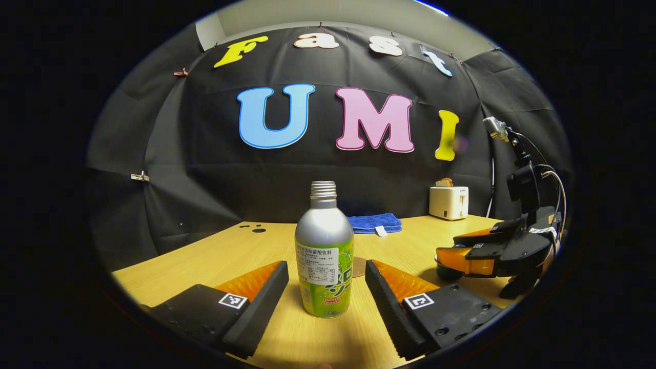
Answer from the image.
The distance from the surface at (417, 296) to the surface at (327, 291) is 11 cm.
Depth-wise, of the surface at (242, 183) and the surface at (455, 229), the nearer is the surface at (455, 229).
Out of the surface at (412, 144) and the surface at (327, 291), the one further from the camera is the surface at (412, 144).
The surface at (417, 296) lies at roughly 7 cm from the camera.
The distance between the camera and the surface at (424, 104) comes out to 60 cm.
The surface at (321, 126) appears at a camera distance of 59 cm.
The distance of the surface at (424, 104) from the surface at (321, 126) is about 54 cm.
